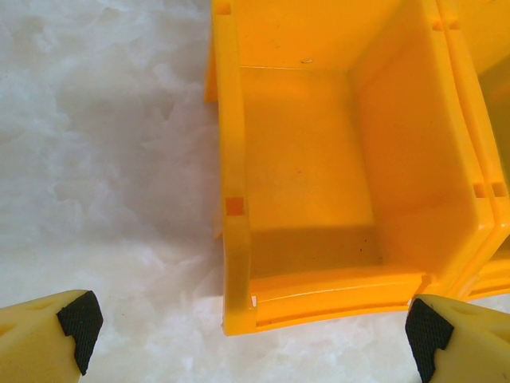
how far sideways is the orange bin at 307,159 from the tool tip right 3.8 centimeters
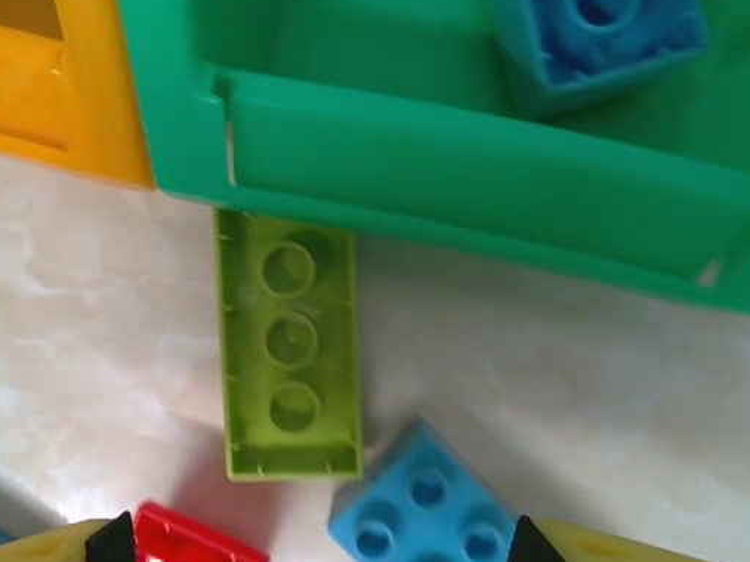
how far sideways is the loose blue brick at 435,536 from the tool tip right 2.6 centimeters
